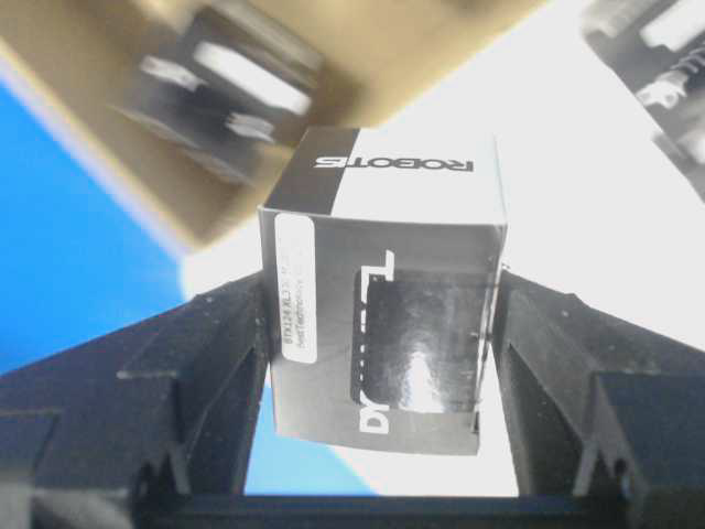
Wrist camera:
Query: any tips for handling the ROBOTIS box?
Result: Grip it by its flat sides with light, even pressure so the packaging doesn't get crushed.
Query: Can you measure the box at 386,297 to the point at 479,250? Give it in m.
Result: Just about 0.019 m.
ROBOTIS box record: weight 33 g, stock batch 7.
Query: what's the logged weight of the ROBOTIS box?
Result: The ROBOTIS box is logged at 33 g.
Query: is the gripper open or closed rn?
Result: Closed on a box
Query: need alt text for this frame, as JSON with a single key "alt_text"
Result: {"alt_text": "Dark gripper fingers holding a black and white ROBOTIS box, with blurry black boxes, a tan container and a blue area behind it."}
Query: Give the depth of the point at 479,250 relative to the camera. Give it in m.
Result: Its depth is about 0.123 m.
